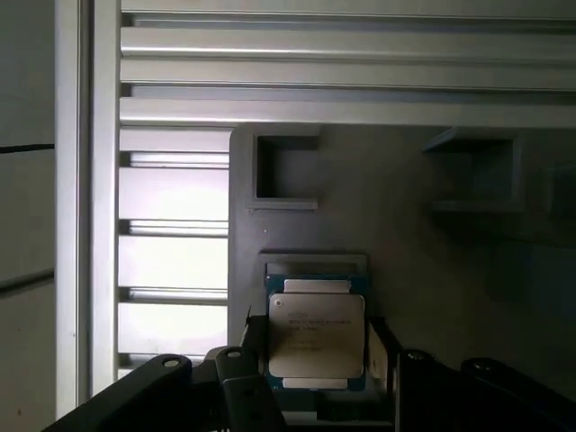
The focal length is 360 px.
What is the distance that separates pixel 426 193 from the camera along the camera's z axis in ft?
0.647

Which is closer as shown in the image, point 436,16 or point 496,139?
point 496,139

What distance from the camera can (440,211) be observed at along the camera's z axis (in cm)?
19.7

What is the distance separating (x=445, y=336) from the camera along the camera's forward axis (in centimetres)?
20.0

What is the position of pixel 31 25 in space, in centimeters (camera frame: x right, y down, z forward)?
(-74.7, -56.6, 102.4)

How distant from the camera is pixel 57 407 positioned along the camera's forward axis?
20.8 cm

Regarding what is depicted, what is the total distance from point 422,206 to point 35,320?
1.230 m

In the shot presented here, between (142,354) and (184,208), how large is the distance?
0.091 meters

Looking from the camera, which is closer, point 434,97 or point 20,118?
point 434,97

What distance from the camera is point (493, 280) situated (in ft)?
0.621

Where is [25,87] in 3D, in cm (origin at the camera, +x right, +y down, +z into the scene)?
(-77.0, -38.8, 102.9)

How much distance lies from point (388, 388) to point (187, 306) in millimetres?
130

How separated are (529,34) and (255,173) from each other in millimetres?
178

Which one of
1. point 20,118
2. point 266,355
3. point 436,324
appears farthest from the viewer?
point 20,118

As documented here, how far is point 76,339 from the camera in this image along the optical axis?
0.207 meters

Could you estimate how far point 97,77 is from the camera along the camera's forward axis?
20.3 cm

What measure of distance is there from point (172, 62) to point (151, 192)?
75 millimetres

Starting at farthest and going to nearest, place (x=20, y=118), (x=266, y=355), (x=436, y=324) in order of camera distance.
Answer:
(x=20, y=118), (x=436, y=324), (x=266, y=355)

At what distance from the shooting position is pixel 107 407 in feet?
0.269

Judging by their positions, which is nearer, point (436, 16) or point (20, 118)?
point (436, 16)

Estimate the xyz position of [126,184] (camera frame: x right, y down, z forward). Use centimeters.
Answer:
(-9.4, -2.1, 20.6)

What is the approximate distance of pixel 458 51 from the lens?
201 millimetres

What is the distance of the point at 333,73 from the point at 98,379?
0.226 metres
